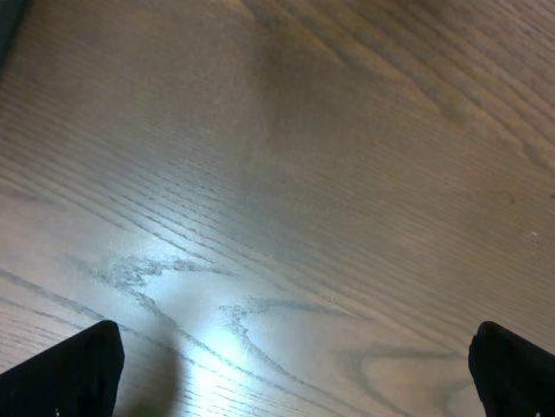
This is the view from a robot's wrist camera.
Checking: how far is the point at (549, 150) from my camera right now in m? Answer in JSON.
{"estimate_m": 0.308}
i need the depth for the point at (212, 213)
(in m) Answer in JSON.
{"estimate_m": 0.298}
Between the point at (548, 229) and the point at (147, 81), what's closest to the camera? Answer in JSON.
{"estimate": "point at (147, 81)"}
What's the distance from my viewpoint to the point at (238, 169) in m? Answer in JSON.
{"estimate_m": 0.294}
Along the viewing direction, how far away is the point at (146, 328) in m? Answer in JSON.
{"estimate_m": 0.311}
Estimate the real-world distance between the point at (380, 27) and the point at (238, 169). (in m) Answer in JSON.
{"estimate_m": 0.154}
